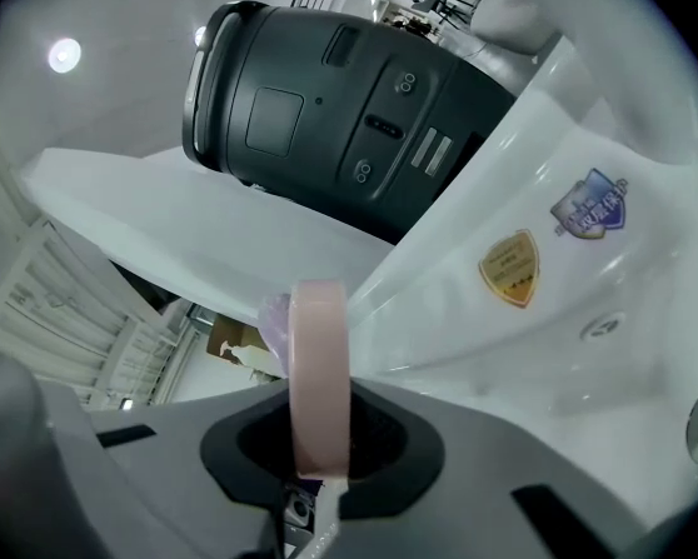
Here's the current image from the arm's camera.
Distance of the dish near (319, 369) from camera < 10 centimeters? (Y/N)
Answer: Y.
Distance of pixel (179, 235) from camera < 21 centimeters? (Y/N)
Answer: N.
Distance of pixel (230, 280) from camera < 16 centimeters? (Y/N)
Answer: N.
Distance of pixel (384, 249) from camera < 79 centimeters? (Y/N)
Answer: Y.
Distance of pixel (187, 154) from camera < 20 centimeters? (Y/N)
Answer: N.
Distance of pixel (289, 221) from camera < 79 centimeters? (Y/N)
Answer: Y.
